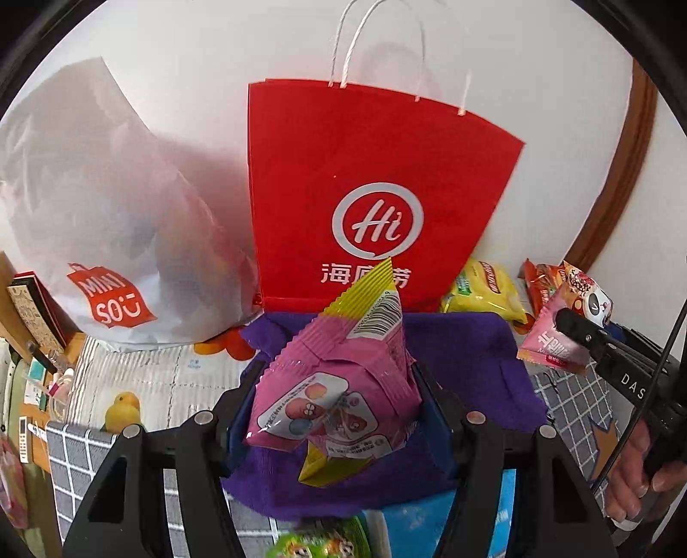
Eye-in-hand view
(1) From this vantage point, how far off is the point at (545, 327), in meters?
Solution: 0.169
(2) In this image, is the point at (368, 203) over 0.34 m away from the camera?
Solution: nope
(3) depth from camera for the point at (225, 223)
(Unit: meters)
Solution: 0.322
